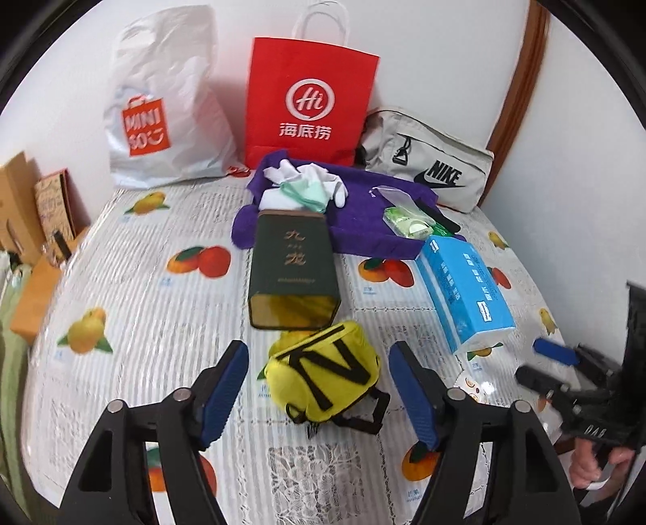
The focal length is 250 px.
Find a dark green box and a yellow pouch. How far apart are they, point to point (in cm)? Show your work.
Dark green box: pixel (291, 267), depth ≈ 22.0 cm
Yellow pouch: pixel (323, 376), depth ≈ 20.4 cm
Offset across the image ≈ 9.9 cm
Depth offset = 22.0 - 20.4 = 1.6 cm
Distance = √(offset across the image² + depth offset²) = √(9.9² + 1.6²) = 10.0 cm
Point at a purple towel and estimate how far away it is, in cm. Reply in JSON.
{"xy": [355, 202], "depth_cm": 42.9}
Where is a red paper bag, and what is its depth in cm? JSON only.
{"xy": [307, 109], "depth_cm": 37.6}
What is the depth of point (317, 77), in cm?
32.8
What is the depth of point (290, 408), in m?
0.177
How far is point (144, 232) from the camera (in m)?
0.296
